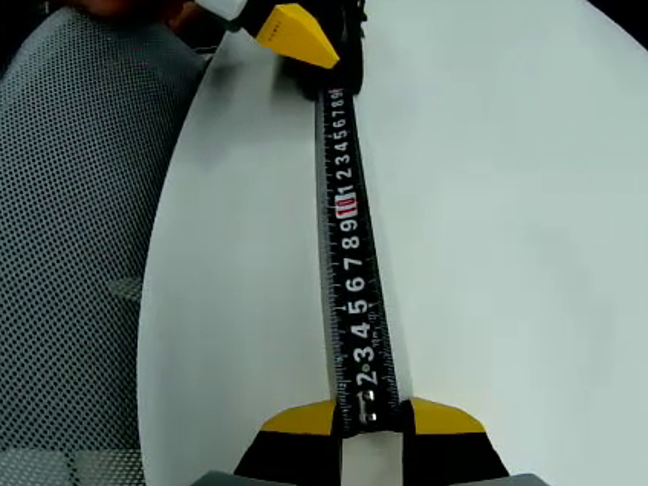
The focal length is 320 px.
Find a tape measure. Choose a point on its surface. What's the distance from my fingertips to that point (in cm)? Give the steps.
Where the fingertips would meet: at (382, 386), depth ≈ 12.5 cm
Tape measure: at (367, 402), depth ≈ 10.5 cm
Forward = object depth - fingertip depth = 10.5 - 12.5 = -2.0 cm
Right of the fingertips ≈ -0.6 cm
Down from the fingertips ≈ -0.3 cm
Total distance = √(forward² + right² + down²) = √((-2.0)² + (-0.6)² + (-0.3)²) = 2.1 cm
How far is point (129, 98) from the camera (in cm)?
19.4
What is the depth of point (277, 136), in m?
0.198
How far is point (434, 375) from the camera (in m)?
0.132
